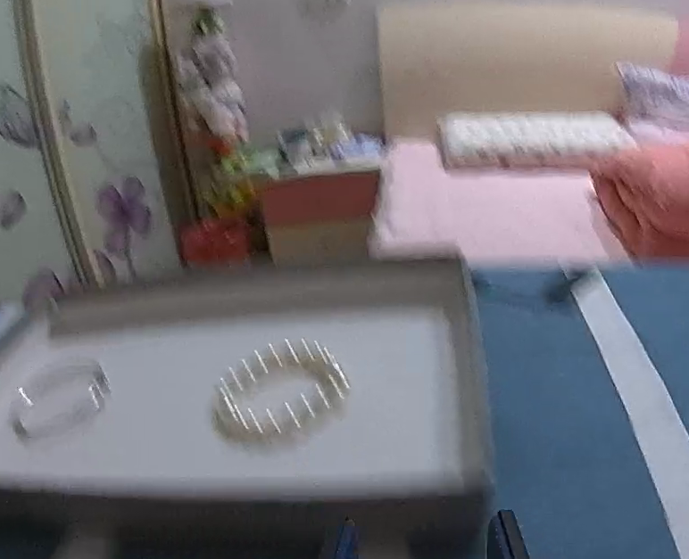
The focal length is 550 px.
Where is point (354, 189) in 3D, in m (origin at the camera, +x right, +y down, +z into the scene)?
(0.031, -0.323, 1.958)

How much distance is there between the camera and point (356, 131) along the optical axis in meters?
2.21

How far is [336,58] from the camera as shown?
6.903 ft

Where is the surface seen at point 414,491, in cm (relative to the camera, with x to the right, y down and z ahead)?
(2.2, 7.0, 17.1)

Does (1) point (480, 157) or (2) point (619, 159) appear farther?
(1) point (480, 157)

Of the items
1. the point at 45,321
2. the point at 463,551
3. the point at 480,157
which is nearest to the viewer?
the point at 463,551

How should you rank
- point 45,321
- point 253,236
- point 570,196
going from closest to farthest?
point 45,321 < point 570,196 < point 253,236

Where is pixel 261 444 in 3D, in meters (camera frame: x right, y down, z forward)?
(-0.042, 0.080, 0.262)

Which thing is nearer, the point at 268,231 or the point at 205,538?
the point at 205,538

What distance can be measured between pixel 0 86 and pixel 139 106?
0.76 m

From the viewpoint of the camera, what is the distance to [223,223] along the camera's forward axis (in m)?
2.16

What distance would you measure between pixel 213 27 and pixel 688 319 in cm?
205.7

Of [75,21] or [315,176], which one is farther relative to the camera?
[315,176]

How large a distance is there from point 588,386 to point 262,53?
216.1cm

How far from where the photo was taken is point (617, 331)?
310 mm

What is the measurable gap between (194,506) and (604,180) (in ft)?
4.73

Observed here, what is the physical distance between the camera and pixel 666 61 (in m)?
1.80

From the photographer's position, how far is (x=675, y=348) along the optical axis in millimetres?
286

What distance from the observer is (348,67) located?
2.11m

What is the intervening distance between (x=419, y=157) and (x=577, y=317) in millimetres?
1676

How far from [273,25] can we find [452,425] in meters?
2.17

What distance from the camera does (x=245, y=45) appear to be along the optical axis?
2.12 meters

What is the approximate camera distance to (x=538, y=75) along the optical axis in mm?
1939
